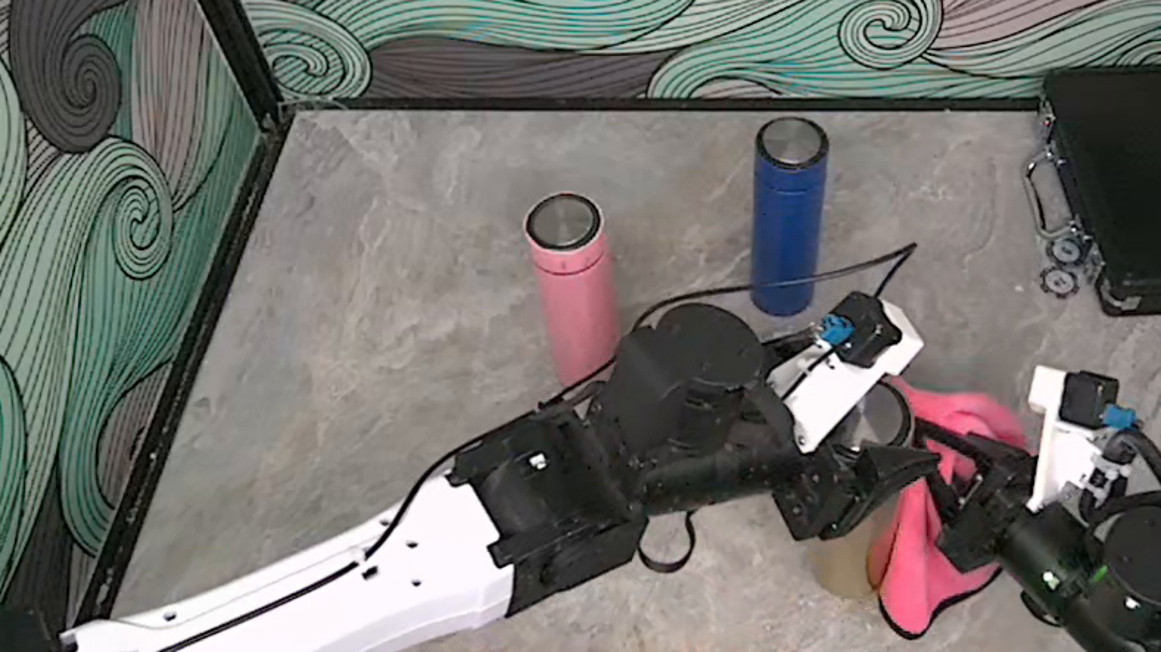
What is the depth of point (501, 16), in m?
1.235
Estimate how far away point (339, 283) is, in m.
1.079
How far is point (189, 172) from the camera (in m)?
1.120
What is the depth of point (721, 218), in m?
1.136
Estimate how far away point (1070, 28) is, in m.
1.214
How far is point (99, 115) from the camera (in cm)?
95.6
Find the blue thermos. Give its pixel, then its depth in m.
(787, 152), 0.901 m
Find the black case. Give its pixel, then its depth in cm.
(1138, 149), 115.3 cm
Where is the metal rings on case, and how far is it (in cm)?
(1052, 200), 114.6 cm
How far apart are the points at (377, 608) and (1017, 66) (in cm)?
97.2
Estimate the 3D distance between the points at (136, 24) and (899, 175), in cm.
78.2
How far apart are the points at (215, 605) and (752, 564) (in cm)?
52.1
